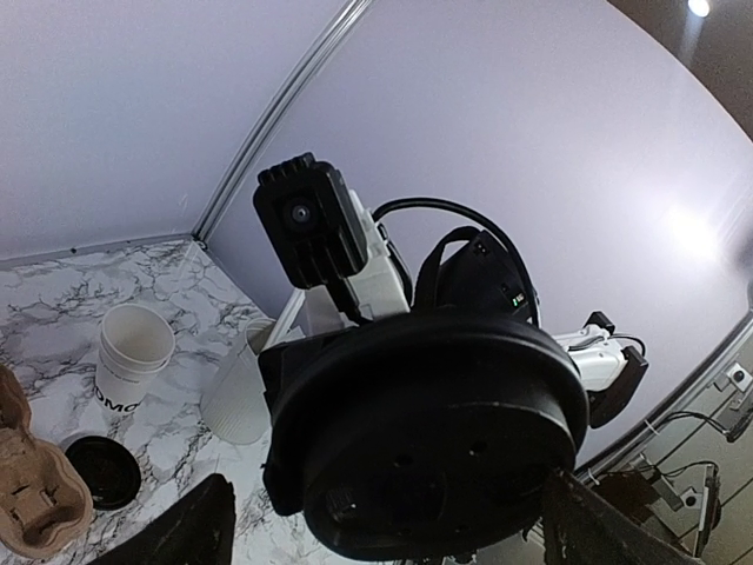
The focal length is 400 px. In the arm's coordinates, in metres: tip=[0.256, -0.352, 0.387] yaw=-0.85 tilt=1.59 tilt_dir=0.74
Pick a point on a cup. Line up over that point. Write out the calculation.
Cup: at (137, 340)
Spot straight below the gripper: (387, 497)
Error right in the picture ≈ -0.157 m
Error up in the picture ≈ 0.288 m
Picture right, in the arm's axes = (cos(yaw), sin(yaw)) = (cos(-0.85), sin(-0.85)) = (0.660, -0.751)
Picture up, in the arm's axes = (-sin(yaw), cos(yaw)) = (0.751, 0.660)
Move = error right * picture right + error up * picture up = -0.157 * (0.660, -0.751) + 0.288 * (0.751, 0.660) = (0.113, 0.308) m
Goal = tip + move = (0.256, -0.352) + (0.113, 0.308) = (0.369, -0.044) m
Distance to move = sqrt(0.113^2 + 0.308^2) = 0.328 m
Lined up already (within 0.02 m)? 0.328 >= 0.02, so no
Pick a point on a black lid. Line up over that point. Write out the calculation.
Black lid: at (106, 465)
Spot straight below the gripper: (387, 497)
Error right in the picture ≈ -0.109 m
Error up in the picture ≈ 0.169 m
Picture right, in the arm's axes = (cos(yaw), sin(yaw)) = (cos(-0.85), sin(-0.85)) = (0.660, -0.751)
Picture up, in the arm's axes = (-sin(yaw), cos(yaw)) = (0.751, 0.660)
Move = error right * picture right + error up * picture up = -0.109 * (0.660, -0.751) + 0.169 * (0.751, 0.660) = (0.055, 0.193) m
Goal = tip + move = (0.256, -0.352) + (0.055, 0.193) = (0.311, -0.159) m
Distance to move = sqrt(0.055^2 + 0.193^2) = 0.201 m
Lined up already (within 0.02 m)? 0.201 >= 0.02, so no
